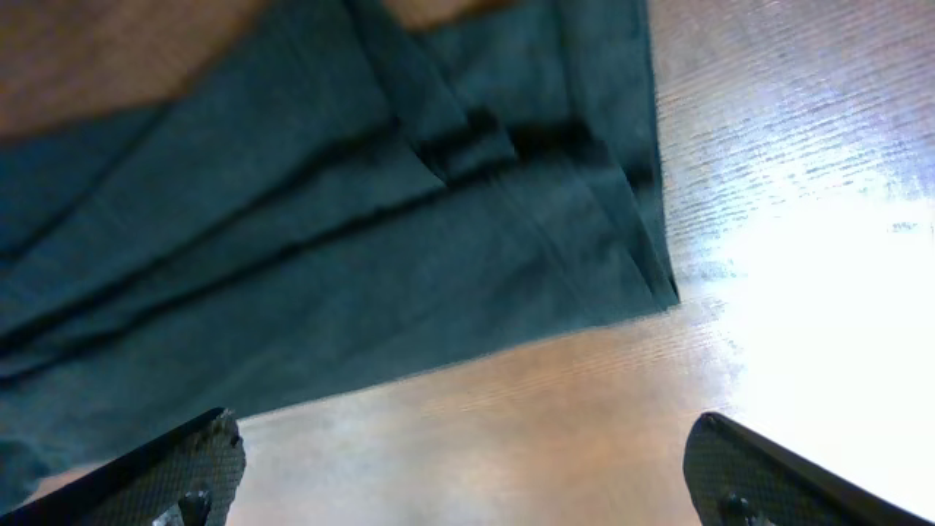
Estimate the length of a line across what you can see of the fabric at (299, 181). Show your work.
Real size ≈ 15.7 cm
Opposite edges: (255, 32), (361, 386)
Size in the image = √((361 - 255)² + (386 - 32)²) = 370 px
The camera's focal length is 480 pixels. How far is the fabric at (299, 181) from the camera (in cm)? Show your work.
Distance from the camera = focal length × real size / size in the image = 480 × 15.7 / 370 = 20.4 cm
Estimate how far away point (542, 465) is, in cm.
25.6
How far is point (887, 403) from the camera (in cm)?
21.2
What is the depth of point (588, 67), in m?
0.148
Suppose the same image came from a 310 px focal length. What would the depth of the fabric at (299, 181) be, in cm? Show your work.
Distance from the camera = focal length × real size / size in the image = 310 × 15.7 / 370 = 13.2 cm
